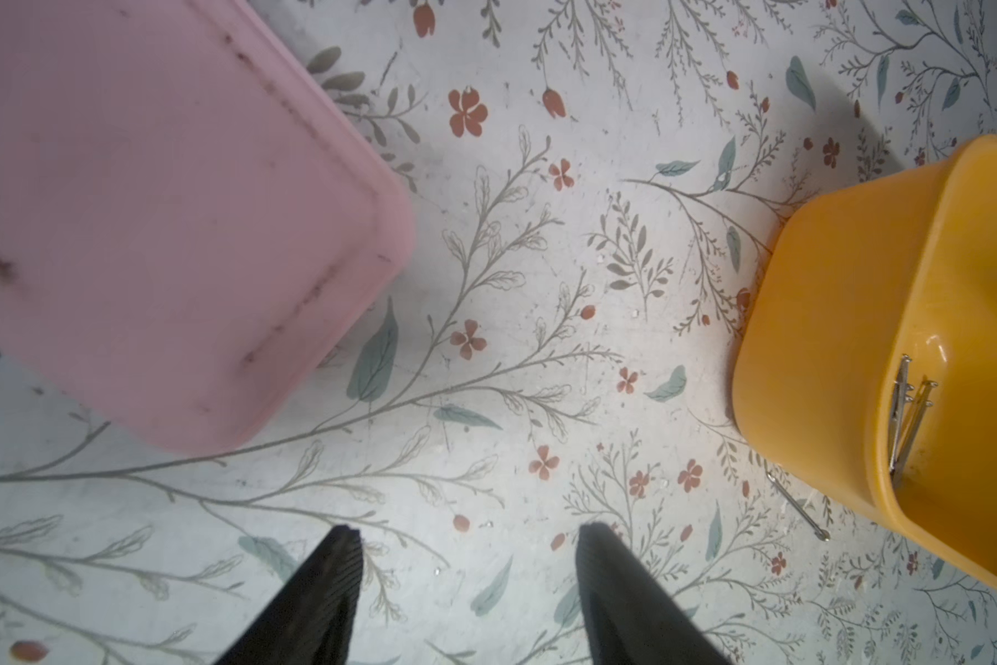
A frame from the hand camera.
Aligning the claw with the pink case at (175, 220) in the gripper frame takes 0.07 metres to the left and 0.07 metres up.
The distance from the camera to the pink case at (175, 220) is 0.08 metres.
